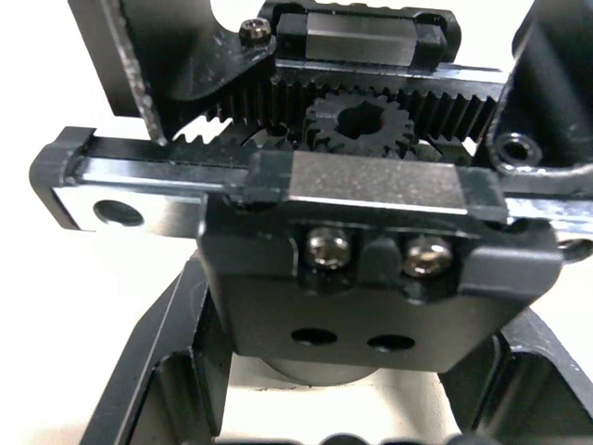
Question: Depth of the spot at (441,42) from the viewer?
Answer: About 61 millimeters

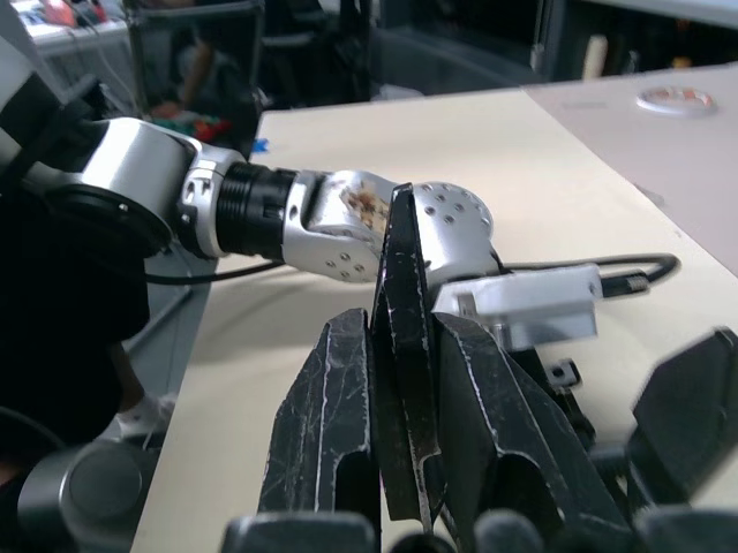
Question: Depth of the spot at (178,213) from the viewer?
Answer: About 258 millimeters

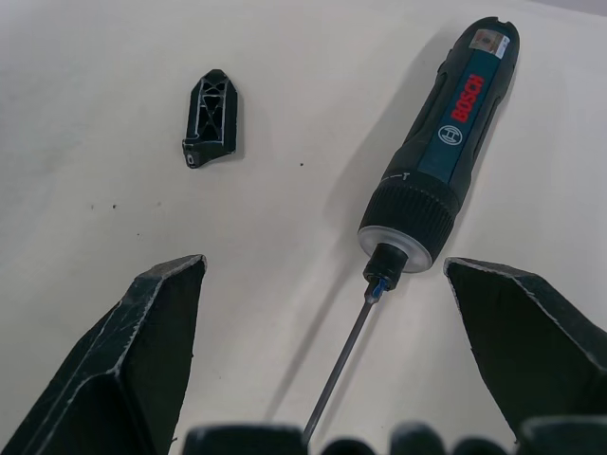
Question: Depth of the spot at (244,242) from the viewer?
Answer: About 180 millimeters

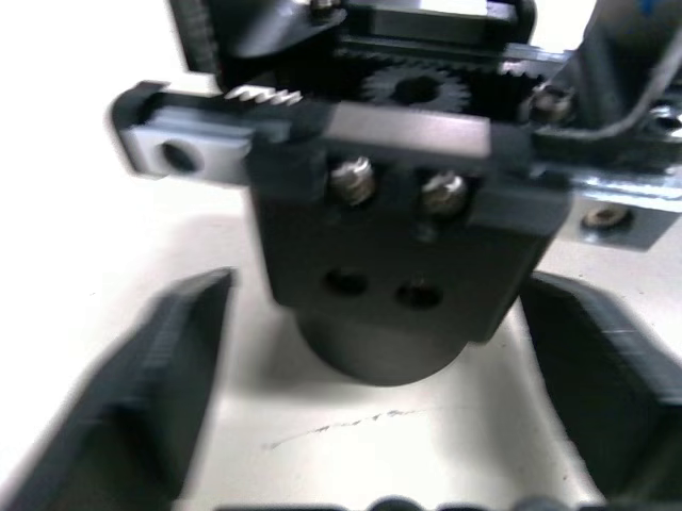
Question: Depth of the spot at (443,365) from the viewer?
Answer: About 93 millimeters

